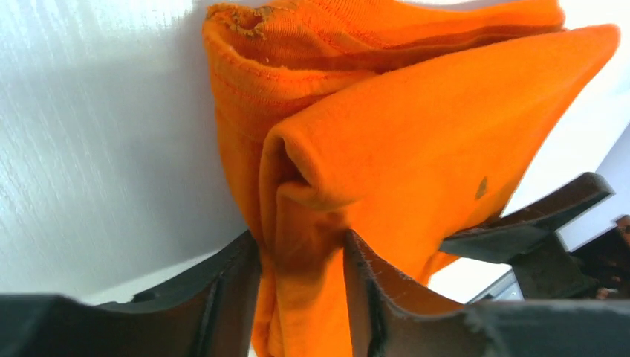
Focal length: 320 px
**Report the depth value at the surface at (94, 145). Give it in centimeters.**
9cm

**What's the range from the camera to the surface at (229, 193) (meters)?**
0.13m

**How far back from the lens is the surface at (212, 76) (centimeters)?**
10cm

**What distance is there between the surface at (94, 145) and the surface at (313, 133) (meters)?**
0.07m

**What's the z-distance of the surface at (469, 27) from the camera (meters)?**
0.15m

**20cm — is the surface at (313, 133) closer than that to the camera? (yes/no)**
yes

